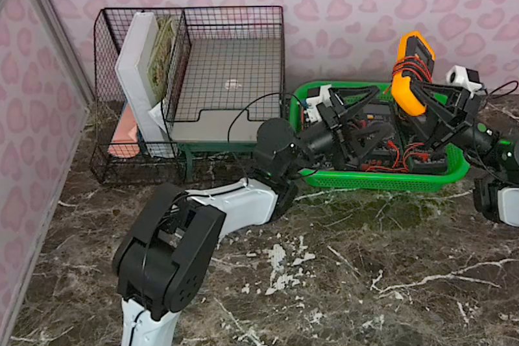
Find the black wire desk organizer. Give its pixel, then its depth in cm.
(181, 79), 105.3 cm
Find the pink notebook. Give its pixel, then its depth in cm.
(123, 145), 104.5 cm
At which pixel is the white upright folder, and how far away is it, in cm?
(144, 67), 95.7 cm
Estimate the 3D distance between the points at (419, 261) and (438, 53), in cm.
51.3
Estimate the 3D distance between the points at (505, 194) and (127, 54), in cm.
71.7
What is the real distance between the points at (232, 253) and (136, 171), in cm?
31.0
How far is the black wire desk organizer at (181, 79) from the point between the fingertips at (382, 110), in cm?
46.4
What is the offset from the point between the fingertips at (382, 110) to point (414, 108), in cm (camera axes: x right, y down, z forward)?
3.8, -0.1, -6.3
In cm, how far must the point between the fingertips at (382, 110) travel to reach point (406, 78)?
8.7
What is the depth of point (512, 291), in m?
0.909
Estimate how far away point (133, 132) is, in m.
1.062
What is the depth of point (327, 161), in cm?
99.9
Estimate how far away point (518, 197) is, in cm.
69.1
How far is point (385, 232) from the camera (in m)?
0.988
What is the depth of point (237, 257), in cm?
95.9
